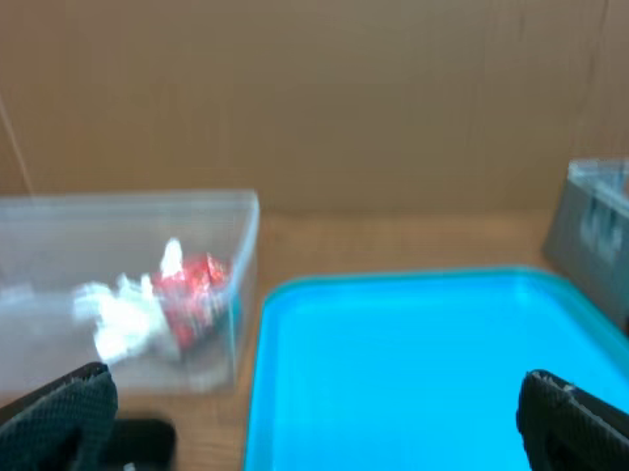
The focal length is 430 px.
> Find the depth of point column 388, row 452.
281 mm.
> By what amount is point column 419, row 155 deeper than point column 522, row 329?
215 mm.
> Seen from the camera, which is farther off, point column 620, row 391 or point column 12, row 437?
Point column 620, row 391.
> Point column 53, row 315 and point column 419, row 155: distance?
480 mm.
